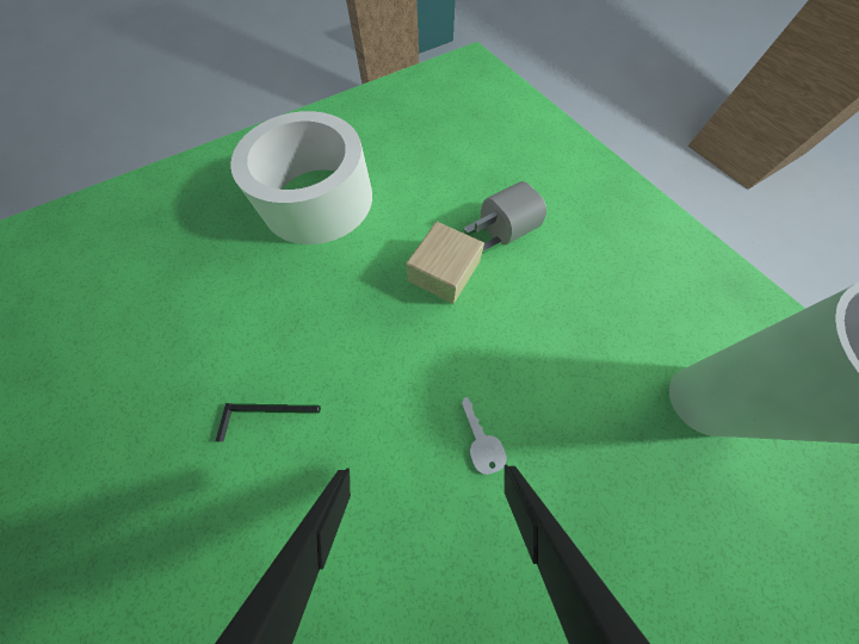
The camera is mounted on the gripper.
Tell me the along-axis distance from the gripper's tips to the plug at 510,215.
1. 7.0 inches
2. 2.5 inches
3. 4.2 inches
3
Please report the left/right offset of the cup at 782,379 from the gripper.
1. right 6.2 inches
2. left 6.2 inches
1
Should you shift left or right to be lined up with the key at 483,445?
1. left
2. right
2
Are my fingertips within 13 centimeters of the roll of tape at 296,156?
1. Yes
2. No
2
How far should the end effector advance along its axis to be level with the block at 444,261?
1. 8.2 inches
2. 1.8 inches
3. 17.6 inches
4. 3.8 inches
4
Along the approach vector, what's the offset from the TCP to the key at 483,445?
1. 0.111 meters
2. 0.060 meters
2
